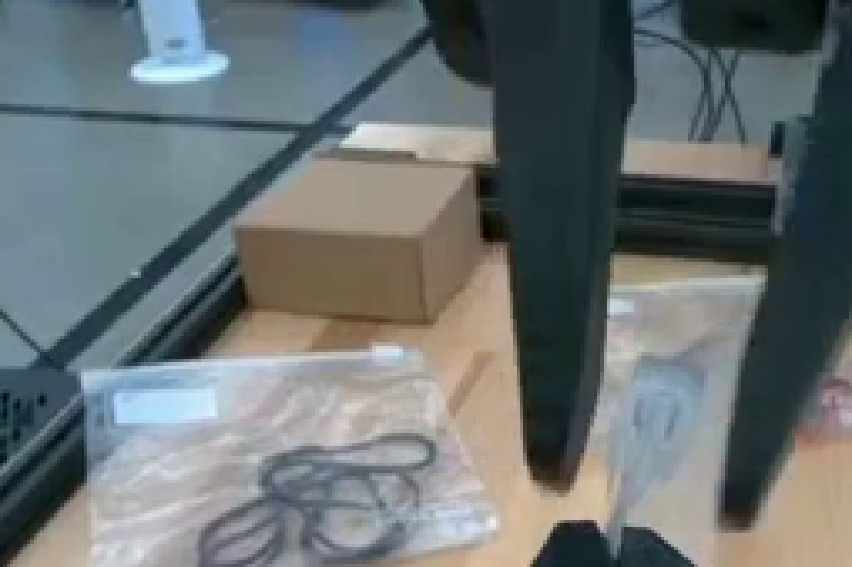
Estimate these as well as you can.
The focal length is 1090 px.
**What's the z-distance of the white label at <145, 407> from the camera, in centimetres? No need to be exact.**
50 centimetres from the camera.

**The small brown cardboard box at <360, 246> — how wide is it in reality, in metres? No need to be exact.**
Roughly 0.14 metres.

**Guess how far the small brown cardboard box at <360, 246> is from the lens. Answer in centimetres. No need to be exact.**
The camera is 57 centimetres from the small brown cardboard box at <360, 246>.

